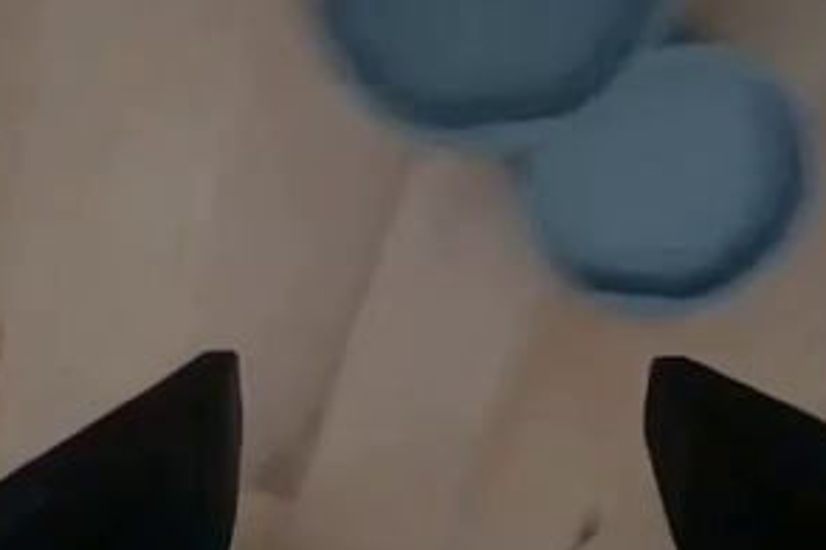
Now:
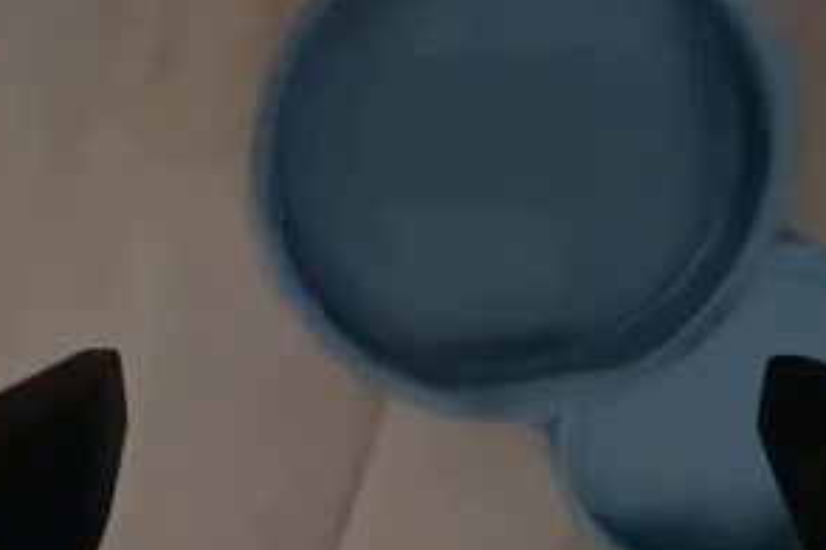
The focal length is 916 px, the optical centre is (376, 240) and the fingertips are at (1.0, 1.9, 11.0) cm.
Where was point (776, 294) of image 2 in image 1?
[689, 84]
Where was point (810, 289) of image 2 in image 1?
[722, 83]
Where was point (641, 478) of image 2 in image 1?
[594, 231]
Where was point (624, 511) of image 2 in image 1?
[580, 244]
